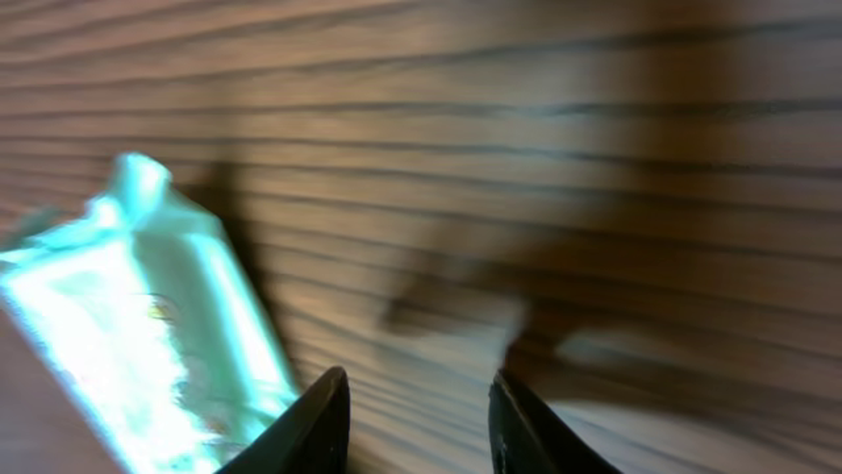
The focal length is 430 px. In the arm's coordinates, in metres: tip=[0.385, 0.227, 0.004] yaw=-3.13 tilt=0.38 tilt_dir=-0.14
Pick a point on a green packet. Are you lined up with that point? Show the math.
Green packet: pixel (136, 311)
Where the gripper would land: (431, 364)
Error right in the picture ≈ -0.073 m
Error up in the picture ≈ 0.010 m
Picture right, in the arm's axes = (cos(yaw), sin(yaw)) = (cos(-3.13), sin(-3.13)) = (-1.000, -0.012)
Picture up, in the arm's axes = (-sin(yaw), cos(yaw)) = (0.012, -1.000)
Move = error right × picture right + error up × picture up = -0.073 × (-1.000, -0.012) + 0.010 × (0.012, -1.000) = (0.073, -0.009) m
Target = tip + move = (0.385, 0.227) + (0.073, -0.009) = (0.458, 0.218) m
Length of the move = √(0.073² + (-0.009)²) = 0.074 m
Lined up (within 0.02 m)? 0.074 ≥ 0.02, so no
